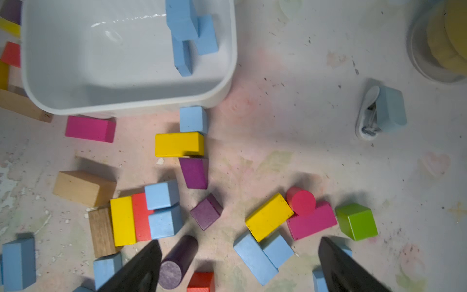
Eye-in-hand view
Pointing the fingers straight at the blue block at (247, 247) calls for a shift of 1.3 cm right and 11.1 cm down.
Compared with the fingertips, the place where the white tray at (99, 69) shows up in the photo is higher.
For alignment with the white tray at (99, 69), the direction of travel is left.
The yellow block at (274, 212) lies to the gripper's right.
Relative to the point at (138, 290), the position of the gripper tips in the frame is higher.
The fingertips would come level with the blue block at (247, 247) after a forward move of 7.6 cm.
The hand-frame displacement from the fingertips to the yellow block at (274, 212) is 5.0 cm right, 7.5 cm down and 9.8 cm forward.
